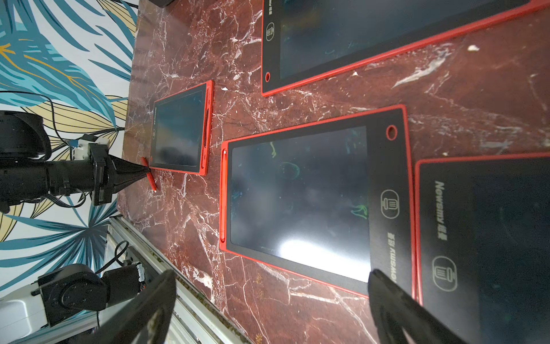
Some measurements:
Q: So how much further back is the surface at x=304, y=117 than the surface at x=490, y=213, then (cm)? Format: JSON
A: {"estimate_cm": 8.8}
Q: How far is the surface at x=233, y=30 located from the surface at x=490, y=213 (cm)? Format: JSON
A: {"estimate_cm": 33.6}
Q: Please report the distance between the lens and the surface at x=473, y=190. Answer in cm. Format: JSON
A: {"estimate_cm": 12.3}
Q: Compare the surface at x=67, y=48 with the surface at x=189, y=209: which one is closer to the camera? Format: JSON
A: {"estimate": "surface at x=189, y=209"}
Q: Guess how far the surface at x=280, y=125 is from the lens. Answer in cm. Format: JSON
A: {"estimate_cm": 22.5}
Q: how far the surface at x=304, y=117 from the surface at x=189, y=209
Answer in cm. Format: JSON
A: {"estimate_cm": 24.8}
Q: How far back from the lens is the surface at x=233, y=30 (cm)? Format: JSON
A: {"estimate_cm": 28.9}
